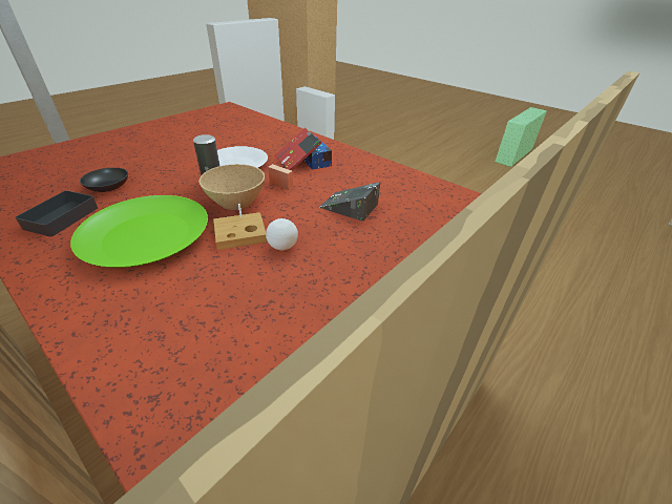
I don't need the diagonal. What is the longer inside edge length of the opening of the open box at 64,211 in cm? 13
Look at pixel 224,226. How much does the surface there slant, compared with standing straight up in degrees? 90
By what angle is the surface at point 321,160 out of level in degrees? 90
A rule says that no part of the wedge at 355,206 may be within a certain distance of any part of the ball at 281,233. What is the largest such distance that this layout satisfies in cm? 15
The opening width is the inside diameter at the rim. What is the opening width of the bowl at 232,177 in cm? 15
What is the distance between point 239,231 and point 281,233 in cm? 12
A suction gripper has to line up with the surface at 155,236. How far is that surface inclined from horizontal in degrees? 0
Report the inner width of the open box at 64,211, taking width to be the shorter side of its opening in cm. 8
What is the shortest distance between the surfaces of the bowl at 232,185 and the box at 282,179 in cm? 5
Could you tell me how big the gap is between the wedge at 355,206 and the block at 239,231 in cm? 15
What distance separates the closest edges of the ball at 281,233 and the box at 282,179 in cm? 22
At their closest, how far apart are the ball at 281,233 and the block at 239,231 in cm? 1
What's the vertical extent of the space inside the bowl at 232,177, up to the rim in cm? 6
